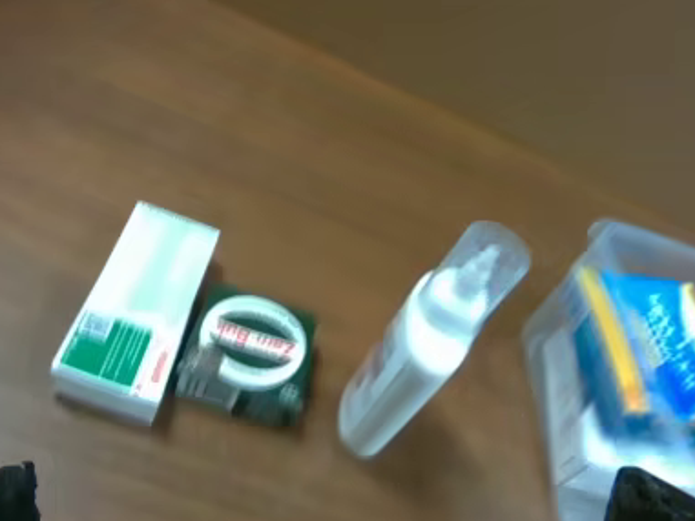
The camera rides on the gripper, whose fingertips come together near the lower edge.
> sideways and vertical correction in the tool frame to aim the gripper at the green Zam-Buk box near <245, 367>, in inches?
Aligning the claw with the green Zam-Buk box near <245, 367> in the gripper frame takes 1.6 in left and 3.7 in down.
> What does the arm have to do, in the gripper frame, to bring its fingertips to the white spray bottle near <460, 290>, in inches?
Move 2.2 in right, 1.4 in down and 5.9 in forward.
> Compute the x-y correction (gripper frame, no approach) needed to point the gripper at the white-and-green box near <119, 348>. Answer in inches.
It's 3.8 in left and 3.0 in down.
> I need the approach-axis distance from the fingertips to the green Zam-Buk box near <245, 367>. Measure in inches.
7.1 in or so.
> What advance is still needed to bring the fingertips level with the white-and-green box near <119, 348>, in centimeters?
16.7 cm forward.
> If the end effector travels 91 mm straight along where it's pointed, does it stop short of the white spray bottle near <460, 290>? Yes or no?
Yes
